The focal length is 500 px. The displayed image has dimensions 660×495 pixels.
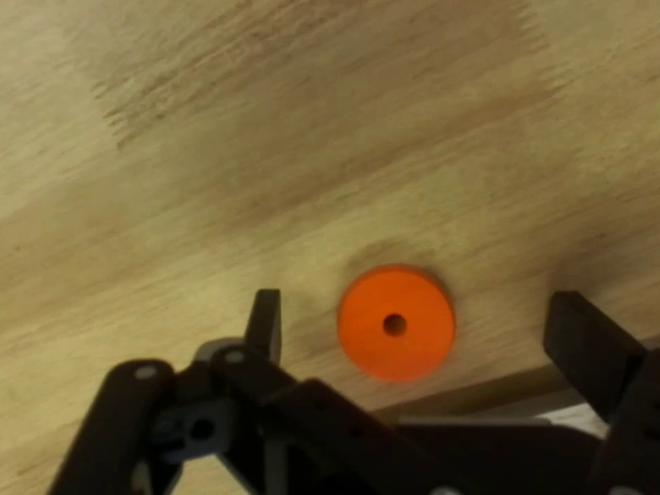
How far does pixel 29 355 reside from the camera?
0.593 feet

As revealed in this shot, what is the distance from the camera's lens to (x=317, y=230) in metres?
0.164

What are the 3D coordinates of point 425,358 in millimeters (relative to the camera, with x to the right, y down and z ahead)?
(30, 35, 160)

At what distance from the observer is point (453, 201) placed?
0.158 m

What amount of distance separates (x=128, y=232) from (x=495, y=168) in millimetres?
121

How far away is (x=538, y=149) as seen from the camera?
15.4 centimetres

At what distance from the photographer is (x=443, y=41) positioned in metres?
0.151

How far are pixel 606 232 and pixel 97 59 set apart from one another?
0.169 m

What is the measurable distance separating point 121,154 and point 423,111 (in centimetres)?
9.9

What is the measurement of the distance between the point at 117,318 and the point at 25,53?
0.306ft

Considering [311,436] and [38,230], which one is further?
[38,230]

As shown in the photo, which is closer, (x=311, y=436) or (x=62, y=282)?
(x=311, y=436)

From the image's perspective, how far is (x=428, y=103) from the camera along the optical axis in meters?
0.154

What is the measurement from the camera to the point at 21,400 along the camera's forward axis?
0.603 feet

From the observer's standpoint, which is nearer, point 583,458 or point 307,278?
point 583,458

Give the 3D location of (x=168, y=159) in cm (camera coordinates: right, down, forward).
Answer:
(-5.3, -2.9, 16.5)

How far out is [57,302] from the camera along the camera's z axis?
0.579 ft

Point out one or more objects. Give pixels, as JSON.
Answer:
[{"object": "orange ring", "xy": [397, 348]}]
